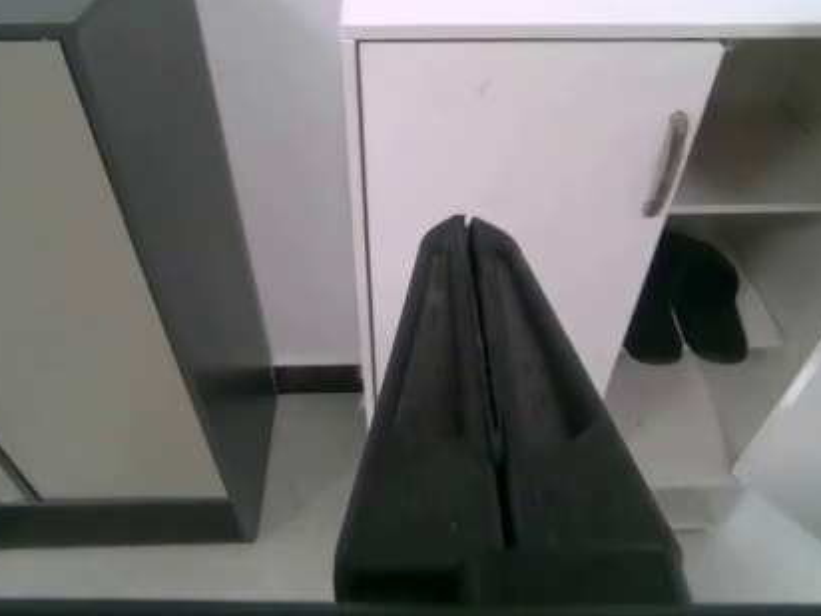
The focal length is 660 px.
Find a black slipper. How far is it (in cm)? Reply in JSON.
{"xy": [706, 311], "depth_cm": 79.9}
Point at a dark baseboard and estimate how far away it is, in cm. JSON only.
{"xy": [299, 379], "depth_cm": 114.6}
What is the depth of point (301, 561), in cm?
96.7
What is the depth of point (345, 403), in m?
1.15
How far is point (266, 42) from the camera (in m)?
0.73
